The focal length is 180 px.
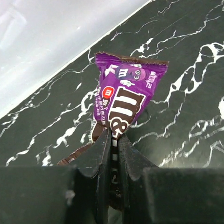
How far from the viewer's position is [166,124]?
21.0 centimetres

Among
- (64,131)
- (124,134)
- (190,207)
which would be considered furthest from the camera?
(64,131)

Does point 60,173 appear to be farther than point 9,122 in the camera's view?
No

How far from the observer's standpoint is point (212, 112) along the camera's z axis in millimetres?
203

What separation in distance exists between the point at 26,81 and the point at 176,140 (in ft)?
0.685

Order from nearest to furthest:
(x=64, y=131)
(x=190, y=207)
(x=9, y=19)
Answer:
(x=190, y=207)
(x=9, y=19)
(x=64, y=131)

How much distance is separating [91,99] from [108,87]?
92mm

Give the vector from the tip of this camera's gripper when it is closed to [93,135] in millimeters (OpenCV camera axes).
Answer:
(-18, 0, 3)

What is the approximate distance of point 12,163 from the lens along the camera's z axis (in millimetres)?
233

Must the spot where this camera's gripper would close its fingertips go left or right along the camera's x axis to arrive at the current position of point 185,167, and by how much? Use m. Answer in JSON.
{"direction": "right", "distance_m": 0.077}

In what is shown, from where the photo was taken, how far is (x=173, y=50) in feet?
0.757

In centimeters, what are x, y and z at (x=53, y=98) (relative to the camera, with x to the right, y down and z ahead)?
(-7.8, -1.8, 24.6)

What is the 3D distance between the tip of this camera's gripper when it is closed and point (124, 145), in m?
0.040

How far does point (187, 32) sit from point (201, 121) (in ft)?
0.384

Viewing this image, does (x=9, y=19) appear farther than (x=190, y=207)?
Yes

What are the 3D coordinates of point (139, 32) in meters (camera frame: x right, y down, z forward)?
(0.038, -0.108, 0.246)

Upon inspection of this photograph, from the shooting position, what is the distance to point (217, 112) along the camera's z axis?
0.202m

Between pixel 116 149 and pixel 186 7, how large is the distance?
0.744 ft

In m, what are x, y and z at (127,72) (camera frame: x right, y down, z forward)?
(0.012, -0.032, 0.146)

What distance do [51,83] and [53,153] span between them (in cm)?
9.4

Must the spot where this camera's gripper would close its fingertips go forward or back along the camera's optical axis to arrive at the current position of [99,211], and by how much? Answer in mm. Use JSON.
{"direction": "back", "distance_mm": 85}

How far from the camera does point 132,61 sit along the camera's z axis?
0.148m

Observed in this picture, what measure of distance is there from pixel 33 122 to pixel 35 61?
0.081 m

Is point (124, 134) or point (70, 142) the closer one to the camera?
point (124, 134)

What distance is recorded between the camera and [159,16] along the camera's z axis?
247 mm

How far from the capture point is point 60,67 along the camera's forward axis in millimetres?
255

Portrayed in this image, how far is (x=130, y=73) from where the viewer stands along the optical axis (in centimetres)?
14.5
